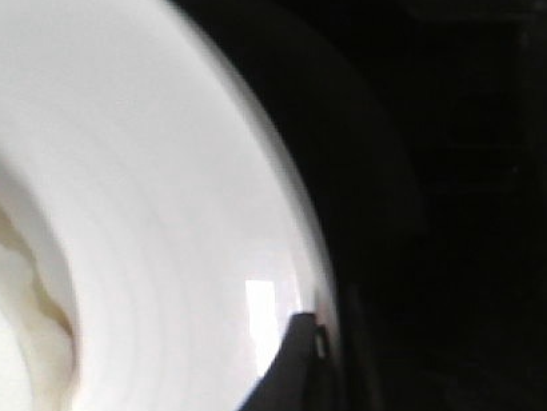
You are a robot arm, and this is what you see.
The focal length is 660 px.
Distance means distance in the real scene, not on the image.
If I drew a straight line from the spot at x=483, y=254 to the spot at x=34, y=286, how long would it be? Tell me briefly.
That's roughly 0.097 m.
Find the distance between the spot at x=107, y=254 and the spot at x=95, y=67. Tell me briefly.
Around 0.038 m.
Compute the norm of the vector from the spot at x=372, y=195 to the spot at x=34, y=355. Tell me briefly.
About 0.081 m apart.
Could you check which is nearer to the camera, the spot at x=95, y=67 or the spot at x=372, y=195? Tell me briefly.
The spot at x=95, y=67 is closer to the camera.
